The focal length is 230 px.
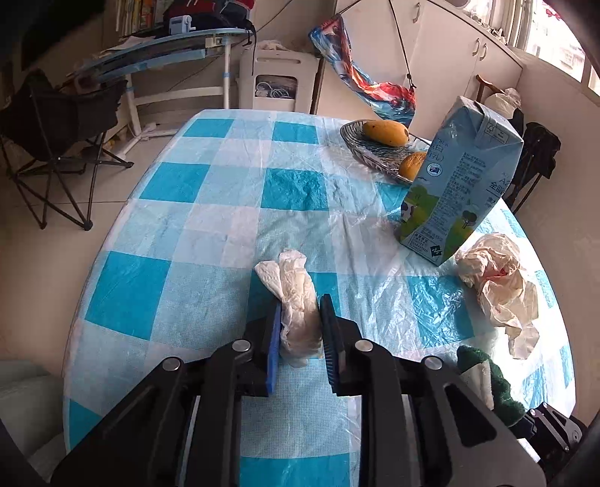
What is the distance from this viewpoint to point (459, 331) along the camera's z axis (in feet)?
0.417

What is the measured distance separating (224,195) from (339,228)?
0.311ft

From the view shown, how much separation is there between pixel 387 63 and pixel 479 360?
1.164 metres

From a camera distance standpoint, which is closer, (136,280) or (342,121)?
(136,280)

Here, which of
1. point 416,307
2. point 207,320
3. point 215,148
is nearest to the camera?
point 207,320

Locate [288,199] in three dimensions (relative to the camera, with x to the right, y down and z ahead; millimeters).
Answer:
(-8, -35, 185)

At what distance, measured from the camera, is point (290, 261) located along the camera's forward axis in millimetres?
123

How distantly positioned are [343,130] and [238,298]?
0.228m

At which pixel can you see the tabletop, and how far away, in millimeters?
(210, 232), 153 millimeters

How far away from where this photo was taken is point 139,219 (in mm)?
150

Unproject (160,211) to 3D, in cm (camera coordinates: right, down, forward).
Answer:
(-10.8, -2.5, 15.8)

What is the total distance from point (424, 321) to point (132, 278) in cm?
19.4

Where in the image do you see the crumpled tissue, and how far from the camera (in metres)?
(296, 299), 0.109 metres

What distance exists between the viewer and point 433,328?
128 mm

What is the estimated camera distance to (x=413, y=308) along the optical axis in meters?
0.137

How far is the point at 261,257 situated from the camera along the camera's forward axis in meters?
0.147

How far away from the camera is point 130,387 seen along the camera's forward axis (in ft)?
0.263

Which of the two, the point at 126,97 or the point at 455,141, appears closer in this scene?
the point at 455,141

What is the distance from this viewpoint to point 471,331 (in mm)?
127
